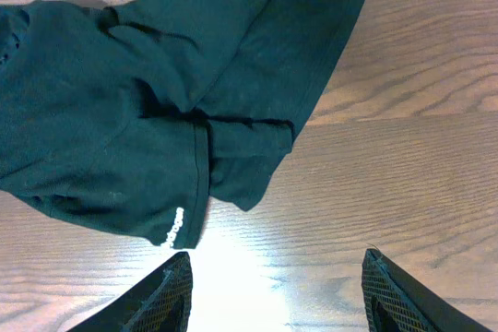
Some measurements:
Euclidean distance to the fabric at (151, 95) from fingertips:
12 in.
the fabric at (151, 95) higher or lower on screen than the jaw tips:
Higher.
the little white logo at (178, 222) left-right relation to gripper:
Left.
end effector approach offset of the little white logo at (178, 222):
8 in.
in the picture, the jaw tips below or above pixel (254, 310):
Above.
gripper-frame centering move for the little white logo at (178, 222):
Left 4 in; down 5 in.
